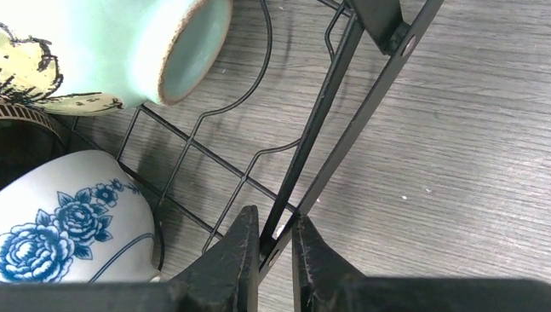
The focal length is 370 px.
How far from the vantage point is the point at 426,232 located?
183 millimetres

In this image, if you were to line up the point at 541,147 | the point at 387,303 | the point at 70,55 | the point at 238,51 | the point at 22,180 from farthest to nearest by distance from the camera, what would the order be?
the point at 238,51
the point at 541,147
the point at 22,180
the point at 70,55
the point at 387,303

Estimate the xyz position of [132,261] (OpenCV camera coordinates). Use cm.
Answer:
(-6.4, 4.7, 16.3)

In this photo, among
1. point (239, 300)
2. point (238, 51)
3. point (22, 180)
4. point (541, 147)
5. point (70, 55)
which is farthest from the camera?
point (238, 51)

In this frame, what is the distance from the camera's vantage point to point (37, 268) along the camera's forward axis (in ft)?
0.443

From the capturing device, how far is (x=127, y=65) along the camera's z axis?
0.411 feet

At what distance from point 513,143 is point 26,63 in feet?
0.635

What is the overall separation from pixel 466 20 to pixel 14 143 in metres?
0.205

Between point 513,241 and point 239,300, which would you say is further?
point 513,241

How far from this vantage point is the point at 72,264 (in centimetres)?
14.2

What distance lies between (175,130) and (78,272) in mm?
102

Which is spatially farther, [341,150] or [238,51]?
[238,51]

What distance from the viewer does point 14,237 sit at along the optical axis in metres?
0.133

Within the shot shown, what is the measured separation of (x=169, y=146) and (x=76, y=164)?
2.81 inches

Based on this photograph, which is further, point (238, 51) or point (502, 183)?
point (238, 51)

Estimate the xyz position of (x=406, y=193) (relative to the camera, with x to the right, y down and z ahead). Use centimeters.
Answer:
(6.7, 1.9, 18.4)

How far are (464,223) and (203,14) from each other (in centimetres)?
15.1

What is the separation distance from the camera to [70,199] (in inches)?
5.90

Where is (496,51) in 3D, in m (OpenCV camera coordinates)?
(0.100, -0.047, 0.165)

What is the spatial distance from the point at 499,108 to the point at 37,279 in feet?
0.672

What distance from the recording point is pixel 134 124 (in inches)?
9.26

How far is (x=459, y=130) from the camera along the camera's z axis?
0.569 ft

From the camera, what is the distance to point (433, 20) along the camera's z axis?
0.172 m
